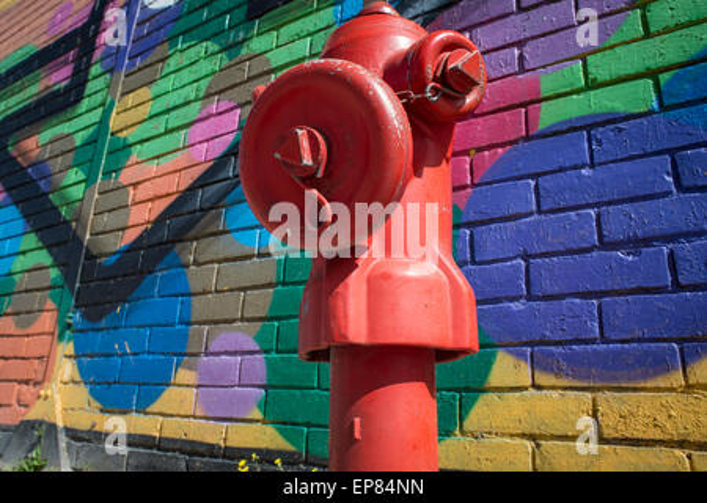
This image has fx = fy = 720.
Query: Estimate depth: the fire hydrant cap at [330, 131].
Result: Approx. 78.5 cm.
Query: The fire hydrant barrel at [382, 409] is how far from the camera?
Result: Approx. 74.9 cm.
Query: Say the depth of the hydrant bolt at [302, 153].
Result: Approx. 76.2 cm.
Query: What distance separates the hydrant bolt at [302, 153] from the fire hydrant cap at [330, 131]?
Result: Approx. 4.6 cm.
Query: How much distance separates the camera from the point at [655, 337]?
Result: Approx. 96.6 cm.
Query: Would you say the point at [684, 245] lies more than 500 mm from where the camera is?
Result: Yes.
